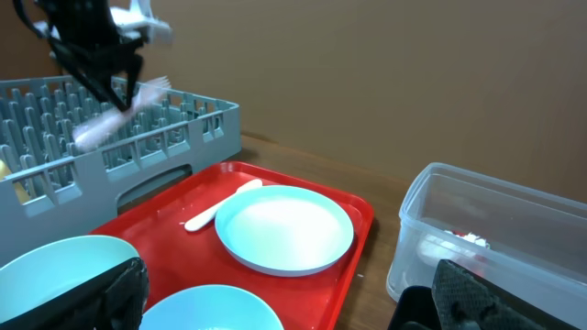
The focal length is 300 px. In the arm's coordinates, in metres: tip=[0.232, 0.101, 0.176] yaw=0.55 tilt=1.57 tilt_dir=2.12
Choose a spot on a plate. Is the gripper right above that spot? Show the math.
Plate: pixel (284, 228)
Where the gripper would land: below the picture
Offset right in the picture ≈ 0.008 m
Offset up in the picture ≈ 0.268 m
Picture right, in the arm's axes = (cos(yaw), sin(yaw)) = (cos(0.55), sin(0.55)) = (0.853, 0.523)
Picture up, in the arm's axes = (-sin(yaw), cos(yaw)) = (-0.523, 0.853)
Move = offset right × picture right + offset up × picture up = 0.008 × (0.853, 0.523) + 0.268 × (-0.523, 0.853) = (-0.133, 0.233) m
New position = tip + move = (0.232, 0.101) + (-0.133, 0.233) = (0.099, 0.334) m
Length of the move = √((-0.133)² + 0.233²) = 0.268 m
Lined up (within 0.02 m)? 0.268 ≥ 0.02, so no
